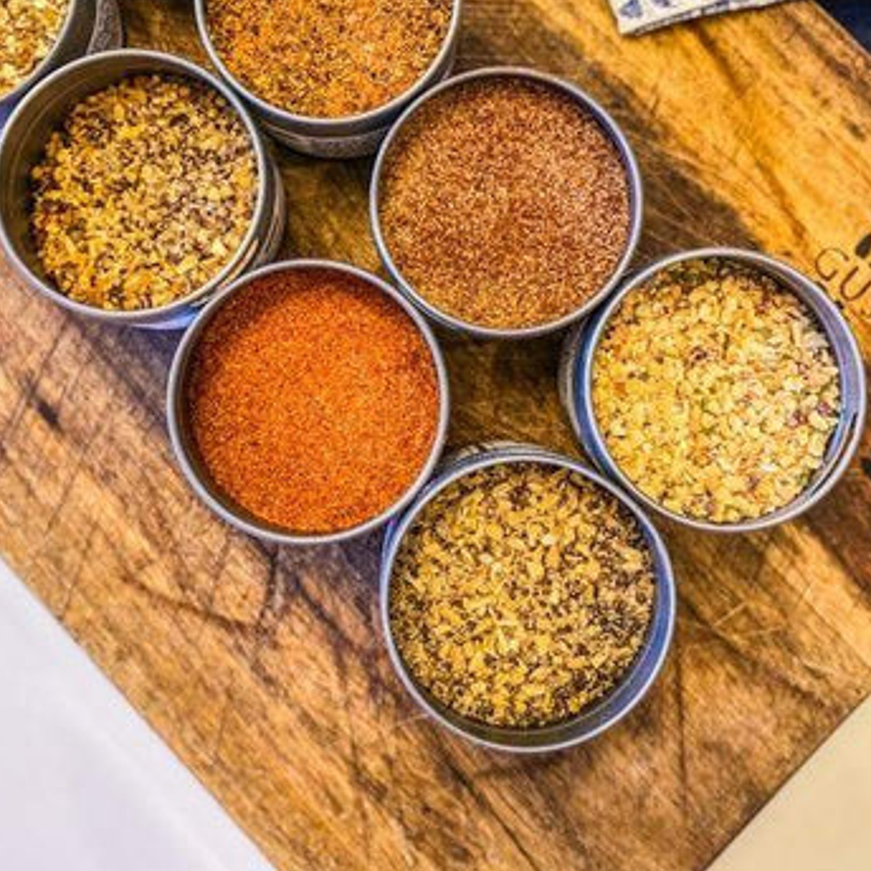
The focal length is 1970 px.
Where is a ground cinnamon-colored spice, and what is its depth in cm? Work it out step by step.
Position in the image: (312, 401)
Edge pixels: (289, 269), (335, 532)
Span in pixels = √((335 - 289)² + (532 - 269)²) = 267 px
True span ≈ 6.1 cm
Distance = focal length × true span / span in pixels = 1970 × 6.1 / 267 = 45.0 cm
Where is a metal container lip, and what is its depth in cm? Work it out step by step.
Position in the image: (603, 705)
Edge pixels: (467, 449), (591, 740)
Span in pixels = √((591 - 467)² + (740 - 449)²) = 316 px
True span ≈ 7.1 cm
Distance = focal length × true span / span in pixels = 1970 × 7.1 / 316 = 44.3 cm
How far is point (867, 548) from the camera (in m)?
0.463
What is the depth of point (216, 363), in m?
0.453
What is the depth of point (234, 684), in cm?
46.5
